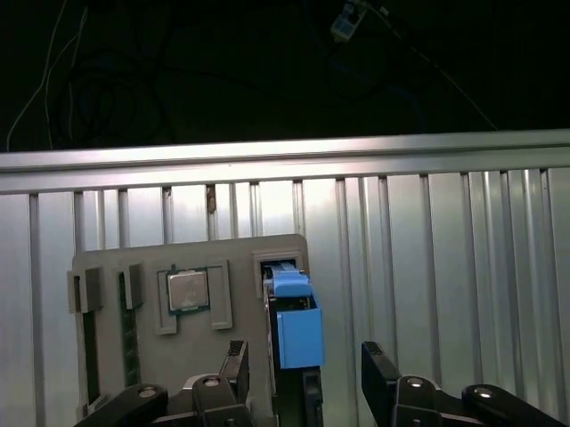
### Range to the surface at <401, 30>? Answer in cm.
Approx. 112cm

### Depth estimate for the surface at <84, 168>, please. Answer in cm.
Approx. 32cm

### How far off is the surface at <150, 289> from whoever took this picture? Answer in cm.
Approx. 31cm

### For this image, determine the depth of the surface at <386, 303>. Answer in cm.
Approx. 32cm

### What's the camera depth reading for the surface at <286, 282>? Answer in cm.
Approx. 16cm

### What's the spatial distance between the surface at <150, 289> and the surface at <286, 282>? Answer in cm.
Approx. 19cm

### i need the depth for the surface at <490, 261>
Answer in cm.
Approx. 33cm

